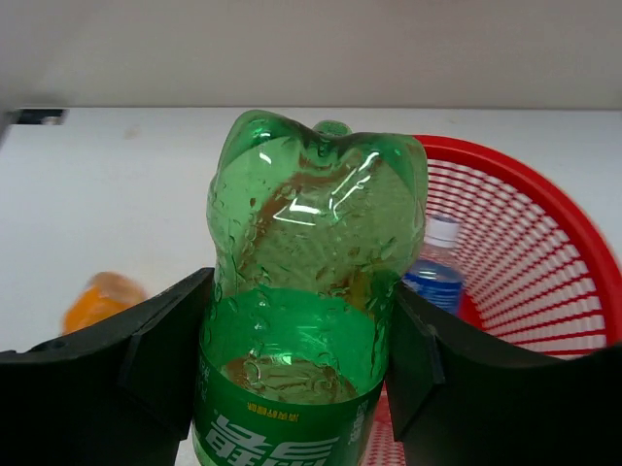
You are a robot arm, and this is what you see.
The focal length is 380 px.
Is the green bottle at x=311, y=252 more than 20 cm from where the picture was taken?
no

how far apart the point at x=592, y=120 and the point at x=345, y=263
54.4 cm

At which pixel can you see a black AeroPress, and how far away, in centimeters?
no black AeroPress in view

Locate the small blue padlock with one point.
small blue padlock not found

